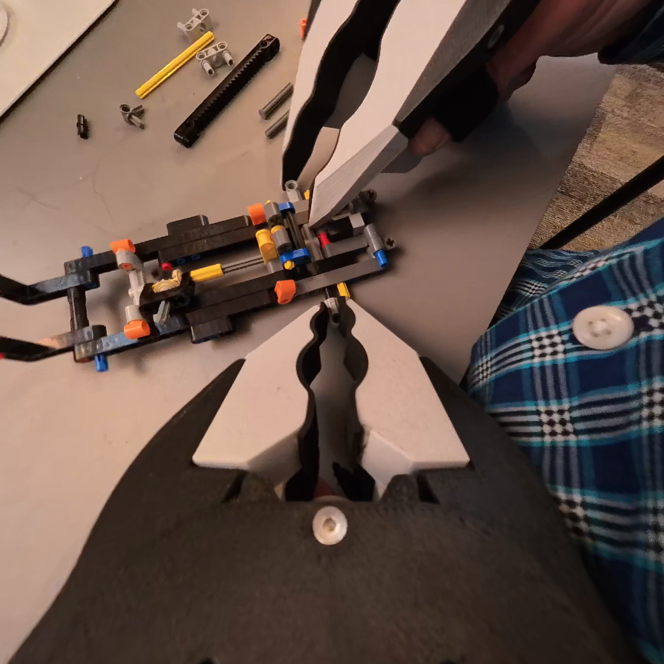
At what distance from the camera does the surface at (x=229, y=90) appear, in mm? About 188 mm from the camera.
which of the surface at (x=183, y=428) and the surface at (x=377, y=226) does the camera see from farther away It's the surface at (x=377, y=226).
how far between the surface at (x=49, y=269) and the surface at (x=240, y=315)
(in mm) Close to 125 mm.
